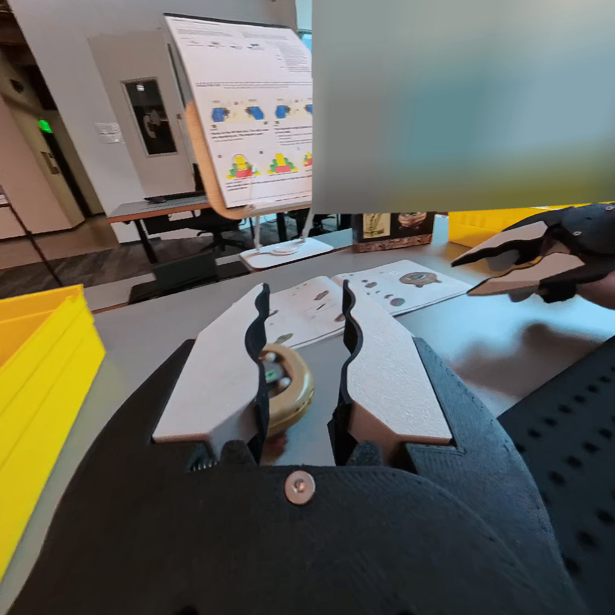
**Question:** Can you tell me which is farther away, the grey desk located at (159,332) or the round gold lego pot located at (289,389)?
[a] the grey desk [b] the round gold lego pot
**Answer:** [a] the grey desk

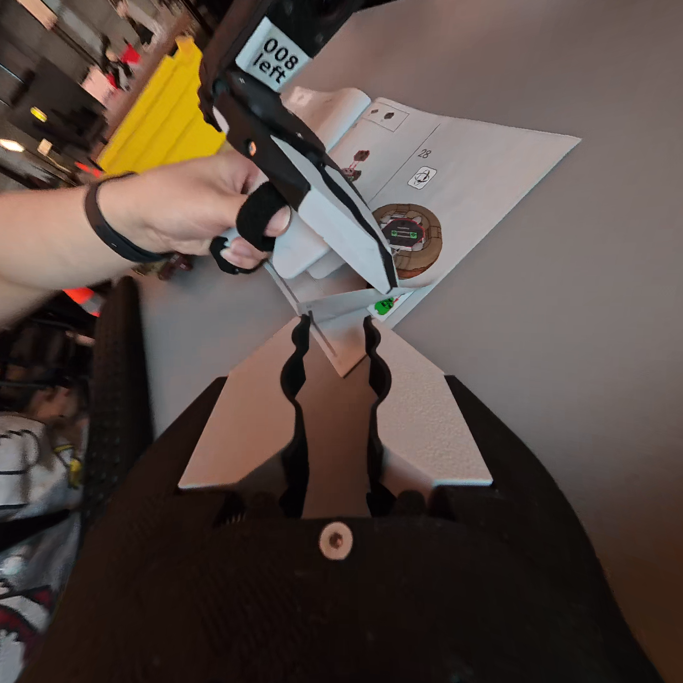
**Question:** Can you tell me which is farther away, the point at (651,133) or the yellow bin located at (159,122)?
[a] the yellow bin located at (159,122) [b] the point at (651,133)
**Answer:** [a] the yellow bin located at (159,122)

